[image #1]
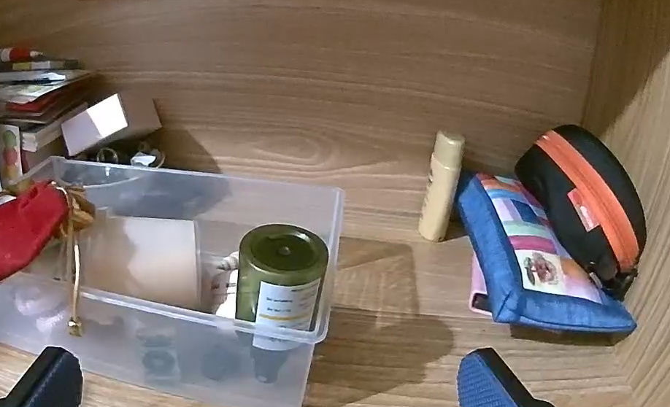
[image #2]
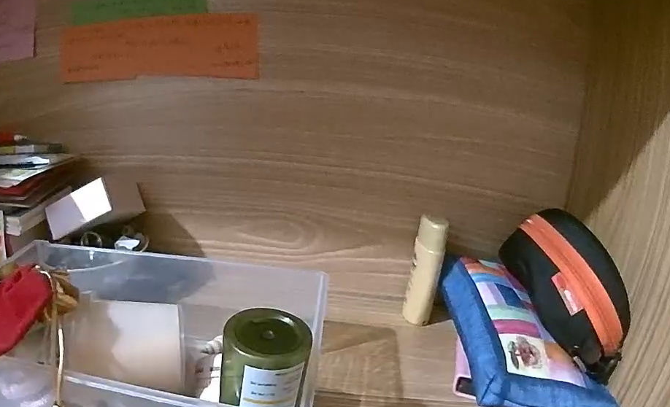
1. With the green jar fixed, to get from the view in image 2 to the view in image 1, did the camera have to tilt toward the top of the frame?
No.
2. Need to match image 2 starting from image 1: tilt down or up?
Up.
